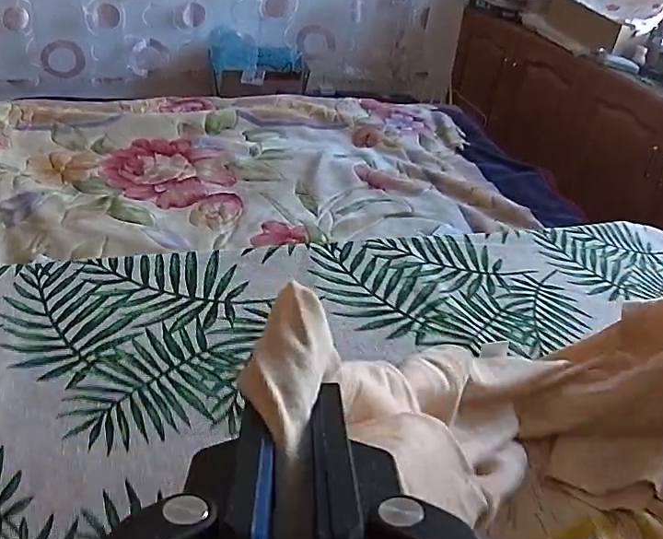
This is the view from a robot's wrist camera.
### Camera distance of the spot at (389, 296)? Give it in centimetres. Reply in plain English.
Looking through the camera, the spot at (389, 296) is about 37.4 centimetres away.

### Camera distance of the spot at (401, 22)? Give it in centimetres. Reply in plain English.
Looking through the camera, the spot at (401, 22) is about 203.7 centimetres away.

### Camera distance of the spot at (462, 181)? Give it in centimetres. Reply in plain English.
Looking through the camera, the spot at (462, 181) is about 117.4 centimetres away.

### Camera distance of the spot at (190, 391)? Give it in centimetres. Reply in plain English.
Looking through the camera, the spot at (190, 391) is about 28.0 centimetres away.

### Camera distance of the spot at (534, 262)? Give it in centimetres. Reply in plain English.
Looking through the camera, the spot at (534, 262) is about 44.0 centimetres away.

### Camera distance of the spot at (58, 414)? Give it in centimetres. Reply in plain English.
Looking through the camera, the spot at (58, 414) is about 25.2 centimetres away.

